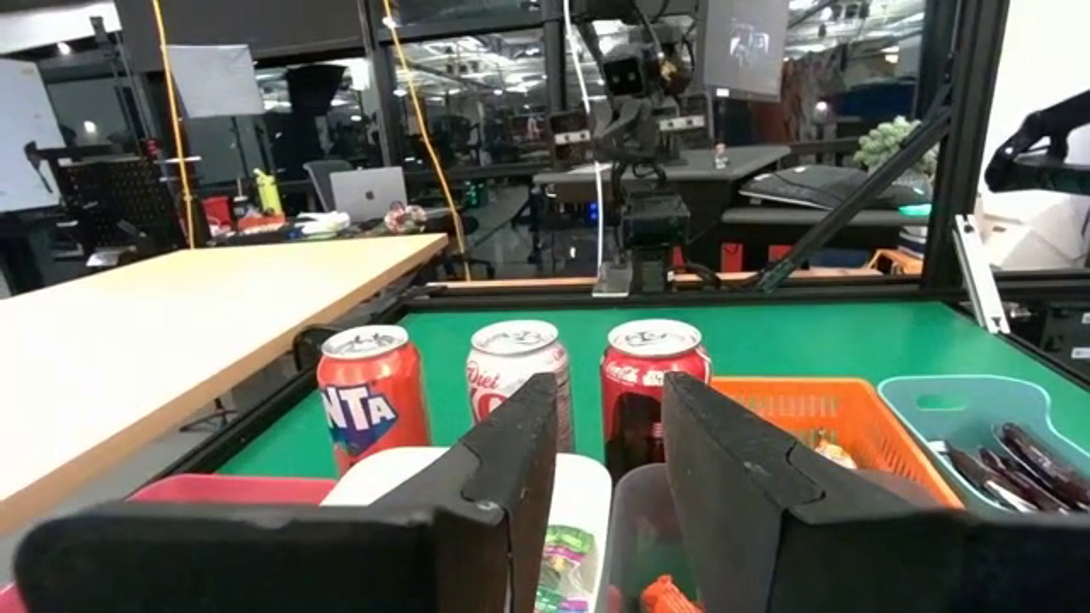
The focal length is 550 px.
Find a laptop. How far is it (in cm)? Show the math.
Pixel: (368, 189)
Endpoints: (335, 199), (406, 189)
Span in the image = sqrt((406 - 335)**2 + (199 - 189)**2) = 72 px
Actual span ~ 30.5 cm
Depth = focal length * actual span / span in the image = 550 * 30.5 / 72 = 233.0 cm
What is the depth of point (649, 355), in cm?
30.5
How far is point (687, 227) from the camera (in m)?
0.718
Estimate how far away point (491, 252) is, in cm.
394.2
